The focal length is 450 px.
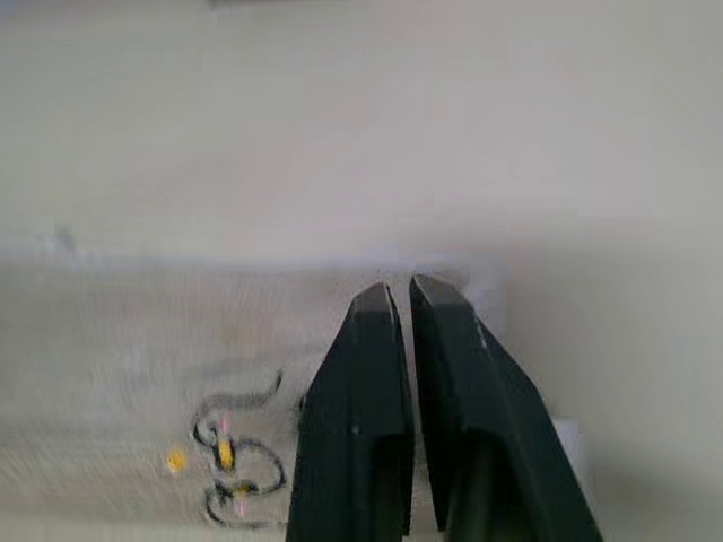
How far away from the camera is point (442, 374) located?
0.066m

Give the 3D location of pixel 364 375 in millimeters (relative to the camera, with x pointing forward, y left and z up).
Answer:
(65, -1, -15)

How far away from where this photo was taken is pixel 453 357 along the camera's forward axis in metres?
0.066

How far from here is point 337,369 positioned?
6.9cm

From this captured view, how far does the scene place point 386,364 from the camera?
66 millimetres

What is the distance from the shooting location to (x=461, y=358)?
6.6cm

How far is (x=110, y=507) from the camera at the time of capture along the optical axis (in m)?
0.132

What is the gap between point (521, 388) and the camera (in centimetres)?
6.4

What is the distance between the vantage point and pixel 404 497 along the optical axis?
0.064 m

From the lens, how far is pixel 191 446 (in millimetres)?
130
